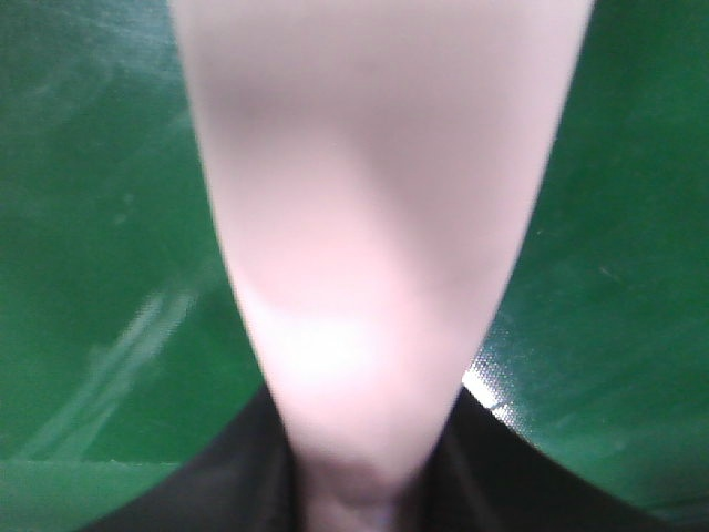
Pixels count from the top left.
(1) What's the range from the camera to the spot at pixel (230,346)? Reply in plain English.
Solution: The spot at pixel (230,346) sits about 176 millimeters away.
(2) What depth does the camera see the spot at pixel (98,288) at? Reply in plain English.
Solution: The camera is 168 millimeters from the spot at pixel (98,288).
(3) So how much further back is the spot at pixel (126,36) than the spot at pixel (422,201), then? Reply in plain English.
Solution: Around 62 millimeters deeper.
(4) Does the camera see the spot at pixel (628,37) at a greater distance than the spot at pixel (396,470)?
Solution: Yes.
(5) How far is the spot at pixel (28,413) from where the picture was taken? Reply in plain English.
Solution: 190 millimeters or so.
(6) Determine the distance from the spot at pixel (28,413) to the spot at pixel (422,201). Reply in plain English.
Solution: Approximately 180 millimeters.
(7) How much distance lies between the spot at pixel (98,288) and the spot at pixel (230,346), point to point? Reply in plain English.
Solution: My estimate is 44 millimeters.
